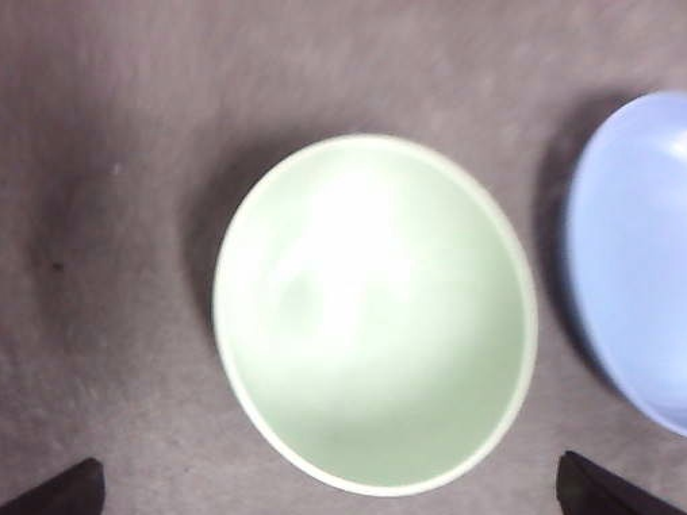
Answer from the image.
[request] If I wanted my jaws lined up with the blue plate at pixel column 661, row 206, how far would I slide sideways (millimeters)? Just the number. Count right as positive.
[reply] 195
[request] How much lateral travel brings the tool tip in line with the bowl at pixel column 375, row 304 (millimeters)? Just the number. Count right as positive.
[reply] 18
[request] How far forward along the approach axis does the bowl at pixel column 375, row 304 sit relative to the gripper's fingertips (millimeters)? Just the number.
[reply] 164
